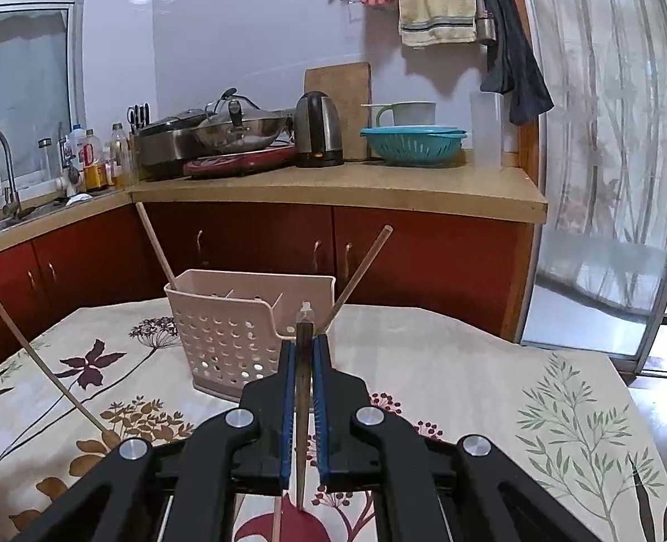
<question>Give me the depth of the spot at pixel (479,32).</question>
<answer>760mm.</answer>
<question>the spot at pixel (173,395) vs the spot at pixel (330,333), which is further away</question>
<answer>The spot at pixel (330,333).</answer>
<question>Straight-line distance, the spot at pixel (469,409) to the spot at pixel (479,32)?</question>
<answer>981mm.</answer>
<question>what depth is the spot at pixel (469,409) at</question>
<answer>352mm.</answer>
<question>depth of the spot at pixel (100,164)</question>
<answer>1131mm.</answer>
<question>Quick one: depth of the spot at pixel (464,376)?</question>
<answer>404mm.</answer>
<question>Could you work out the distance between the spot at pixel (127,383) and the spot at pixel (464,376)?</question>
<answer>454mm.</answer>
<question>What distance is the spot at pixel (127,383) from the camera at?</question>
<answer>399mm.</answer>
